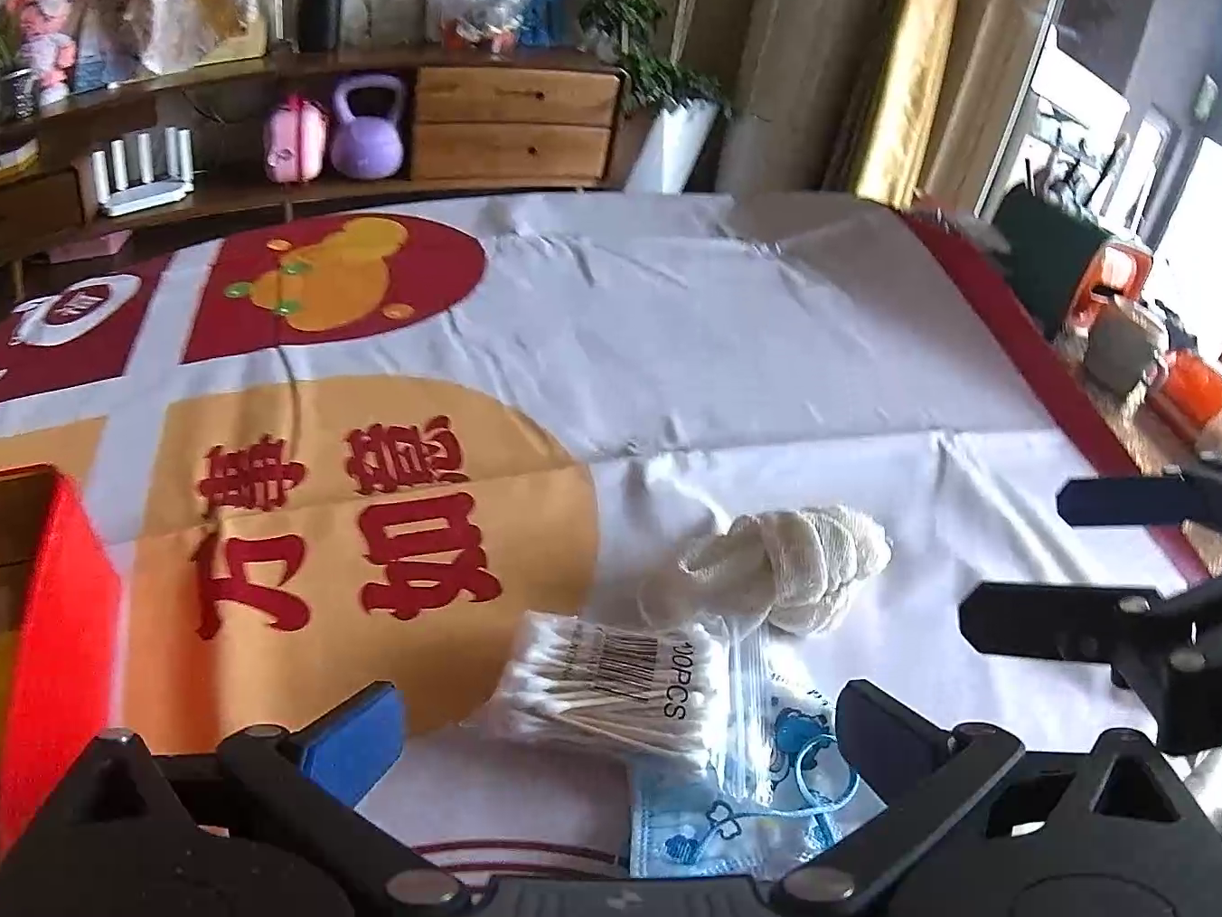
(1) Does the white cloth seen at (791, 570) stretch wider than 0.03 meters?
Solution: Yes.
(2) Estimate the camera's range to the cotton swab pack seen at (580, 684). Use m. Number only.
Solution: 0.214
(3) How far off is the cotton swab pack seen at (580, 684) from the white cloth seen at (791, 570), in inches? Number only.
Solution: 3.7
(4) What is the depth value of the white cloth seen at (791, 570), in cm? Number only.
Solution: 25.5
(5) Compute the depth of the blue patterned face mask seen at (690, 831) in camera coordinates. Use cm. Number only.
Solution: 19.7
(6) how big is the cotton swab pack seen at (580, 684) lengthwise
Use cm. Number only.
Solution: 7.6
